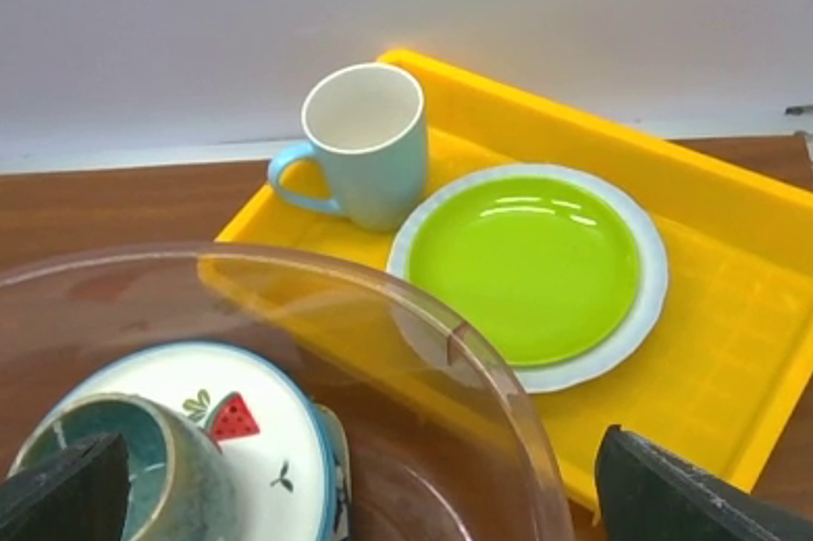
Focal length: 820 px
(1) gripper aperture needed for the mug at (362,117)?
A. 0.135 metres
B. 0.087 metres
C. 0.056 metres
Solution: B. 0.087 metres
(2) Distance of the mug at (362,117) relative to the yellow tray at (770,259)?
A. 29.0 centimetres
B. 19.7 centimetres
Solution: A. 29.0 centimetres
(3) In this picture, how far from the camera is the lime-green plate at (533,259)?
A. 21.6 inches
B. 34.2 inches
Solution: A. 21.6 inches
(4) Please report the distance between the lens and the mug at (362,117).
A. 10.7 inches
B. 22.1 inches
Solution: B. 22.1 inches
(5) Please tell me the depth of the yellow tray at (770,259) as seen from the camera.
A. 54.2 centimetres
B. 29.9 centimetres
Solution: A. 54.2 centimetres
